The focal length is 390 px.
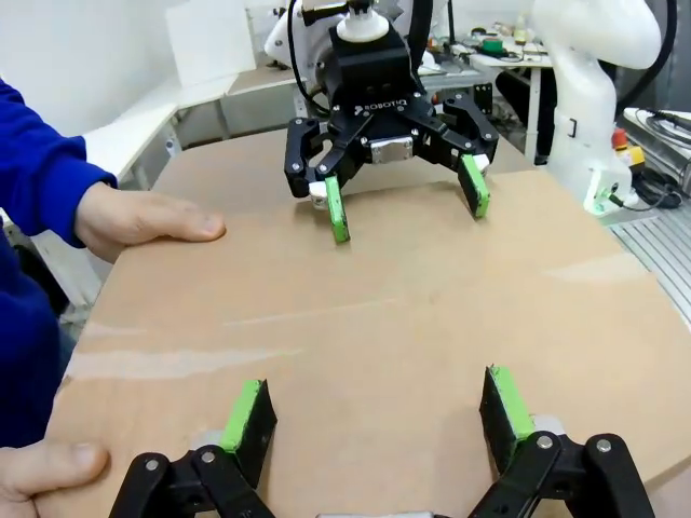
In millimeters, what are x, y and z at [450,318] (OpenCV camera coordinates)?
(58, 26, 193)

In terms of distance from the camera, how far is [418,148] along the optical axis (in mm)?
288

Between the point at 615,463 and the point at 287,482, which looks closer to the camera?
the point at 615,463

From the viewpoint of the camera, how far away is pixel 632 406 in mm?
133

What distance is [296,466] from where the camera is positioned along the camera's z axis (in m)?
0.14

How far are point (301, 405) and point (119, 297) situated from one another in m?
0.15

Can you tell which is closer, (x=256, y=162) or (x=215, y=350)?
(x=215, y=350)

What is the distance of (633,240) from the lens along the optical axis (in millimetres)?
446

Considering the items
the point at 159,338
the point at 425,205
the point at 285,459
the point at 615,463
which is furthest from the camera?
the point at 425,205

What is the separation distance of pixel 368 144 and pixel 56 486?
11.38 inches

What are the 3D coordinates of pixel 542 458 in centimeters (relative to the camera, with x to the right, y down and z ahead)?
(5.5, 5.1, 8.6)

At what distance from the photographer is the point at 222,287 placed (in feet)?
0.77

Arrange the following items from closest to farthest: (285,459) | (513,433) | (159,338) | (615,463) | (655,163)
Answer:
(615,463)
(513,433)
(285,459)
(159,338)
(655,163)

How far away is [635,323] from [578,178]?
44.1 centimetres

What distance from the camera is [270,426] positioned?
0.15 m

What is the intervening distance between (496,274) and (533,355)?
0.06 metres

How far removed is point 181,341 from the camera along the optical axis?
0.20 meters

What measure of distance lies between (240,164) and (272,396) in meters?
0.52

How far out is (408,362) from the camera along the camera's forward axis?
0.18 m

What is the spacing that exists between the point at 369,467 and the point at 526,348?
3.69 inches

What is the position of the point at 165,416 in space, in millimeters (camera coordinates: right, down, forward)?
(-79, 69, 161)

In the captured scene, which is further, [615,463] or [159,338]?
[159,338]

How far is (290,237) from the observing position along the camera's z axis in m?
0.27
